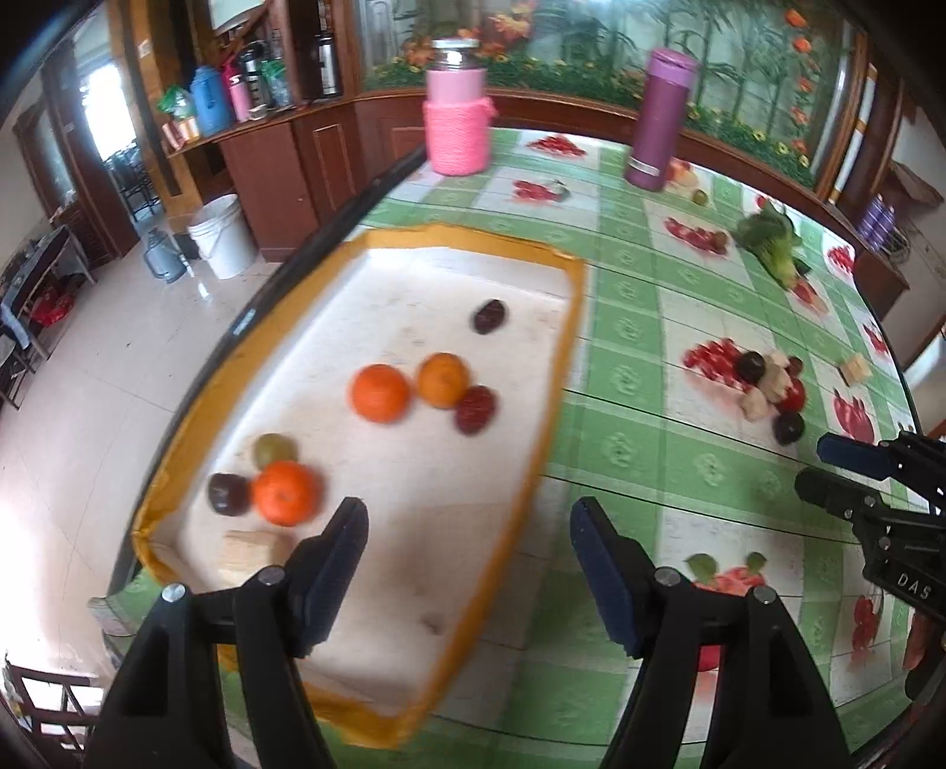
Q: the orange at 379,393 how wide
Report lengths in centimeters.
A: About 3.4 centimeters, judging by the image.
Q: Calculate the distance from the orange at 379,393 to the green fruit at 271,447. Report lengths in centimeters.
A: I'd say 7.1 centimeters.
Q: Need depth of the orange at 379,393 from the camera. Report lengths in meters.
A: Depth: 0.191 meters.
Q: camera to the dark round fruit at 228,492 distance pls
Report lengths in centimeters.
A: Estimated at 16.7 centimeters.
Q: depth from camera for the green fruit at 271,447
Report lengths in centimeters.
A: 18.4 centimeters or so.
